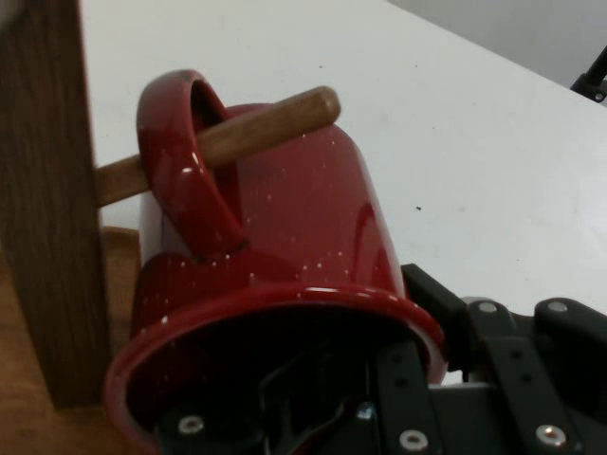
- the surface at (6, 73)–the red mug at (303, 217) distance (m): 0.072
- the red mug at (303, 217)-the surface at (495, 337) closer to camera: surface at (495, 337)
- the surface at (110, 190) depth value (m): 0.131
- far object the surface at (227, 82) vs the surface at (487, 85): surface at (487, 85)
